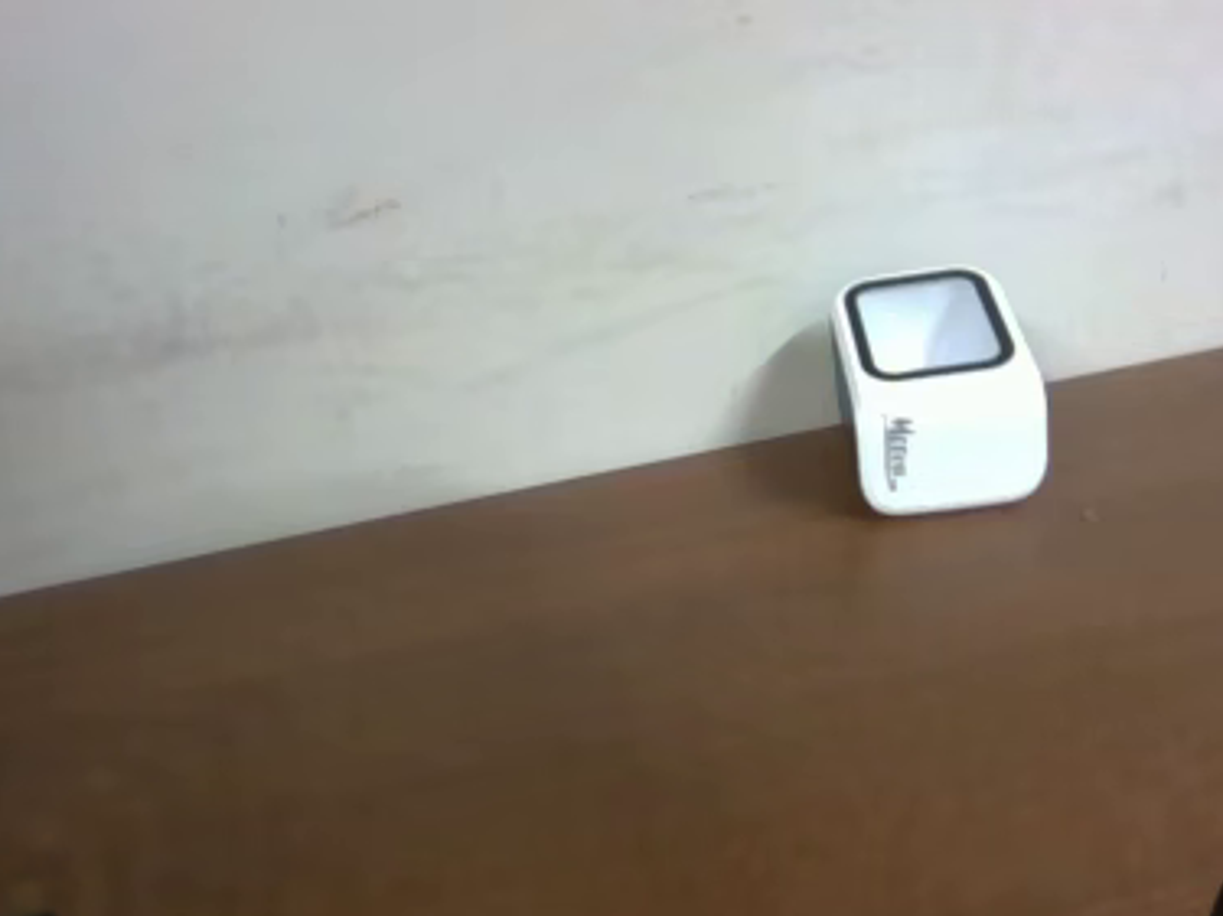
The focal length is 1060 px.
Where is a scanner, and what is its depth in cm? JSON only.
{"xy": [944, 389], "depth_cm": 50.6}
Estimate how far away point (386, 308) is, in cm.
57.8
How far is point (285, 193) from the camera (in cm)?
54.6
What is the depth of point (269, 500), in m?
0.621
